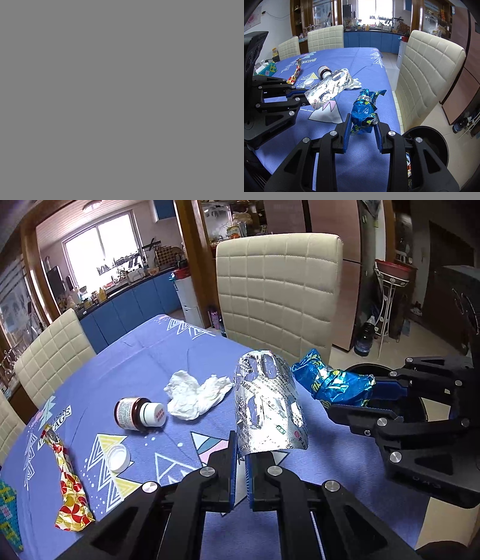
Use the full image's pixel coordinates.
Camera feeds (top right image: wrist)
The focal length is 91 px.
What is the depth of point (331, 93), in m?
0.122
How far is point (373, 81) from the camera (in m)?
0.296
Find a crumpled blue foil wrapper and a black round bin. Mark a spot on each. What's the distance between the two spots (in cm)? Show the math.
Crumpled blue foil wrapper: at (364, 110), depth ≈ 10.6 cm
Black round bin: at (428, 133), depth ≈ 23.4 cm
Difference across the image ≈ 25.6 cm
Depth difference = 23.4 − 10.6 = 12.8 cm
Distance = √(difference across the image² + depth difference²) = √(25.6² + 12.8²) = 28.6 cm
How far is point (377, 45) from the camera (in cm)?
273.8
